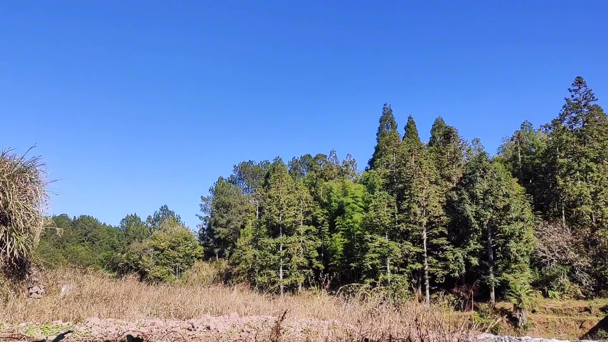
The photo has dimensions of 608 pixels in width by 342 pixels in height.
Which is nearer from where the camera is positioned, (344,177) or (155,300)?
(155,300)

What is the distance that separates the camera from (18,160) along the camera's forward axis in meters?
6.66

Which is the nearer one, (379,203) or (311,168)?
(379,203)

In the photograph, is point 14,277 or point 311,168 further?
point 311,168

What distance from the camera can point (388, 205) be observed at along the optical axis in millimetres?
27750

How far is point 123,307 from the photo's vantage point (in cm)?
591

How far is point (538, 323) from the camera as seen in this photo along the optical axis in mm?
19359

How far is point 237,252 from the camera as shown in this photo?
116 feet

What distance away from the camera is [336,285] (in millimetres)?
31062

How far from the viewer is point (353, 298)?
16.5 feet

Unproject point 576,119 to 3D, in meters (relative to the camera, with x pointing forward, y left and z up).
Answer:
(28.75, -19.28, 3.64)

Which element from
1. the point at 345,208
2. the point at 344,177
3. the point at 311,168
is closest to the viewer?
the point at 345,208

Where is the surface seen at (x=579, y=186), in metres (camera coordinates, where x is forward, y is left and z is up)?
(25.77, -17.46, -0.97)

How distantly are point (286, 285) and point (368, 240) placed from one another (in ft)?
23.4

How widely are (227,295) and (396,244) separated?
19.8m

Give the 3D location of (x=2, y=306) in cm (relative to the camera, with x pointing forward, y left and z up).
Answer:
(549, 407, -183)

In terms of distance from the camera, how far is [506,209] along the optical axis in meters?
24.0

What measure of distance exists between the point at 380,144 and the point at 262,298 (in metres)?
38.2

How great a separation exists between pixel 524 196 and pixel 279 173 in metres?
18.0

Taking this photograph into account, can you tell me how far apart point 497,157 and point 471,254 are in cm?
1892

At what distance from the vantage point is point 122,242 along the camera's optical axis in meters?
46.3

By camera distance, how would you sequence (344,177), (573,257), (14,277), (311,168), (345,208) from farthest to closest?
(311,168) → (344,177) → (345,208) → (573,257) → (14,277)

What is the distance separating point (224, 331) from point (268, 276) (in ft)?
84.1
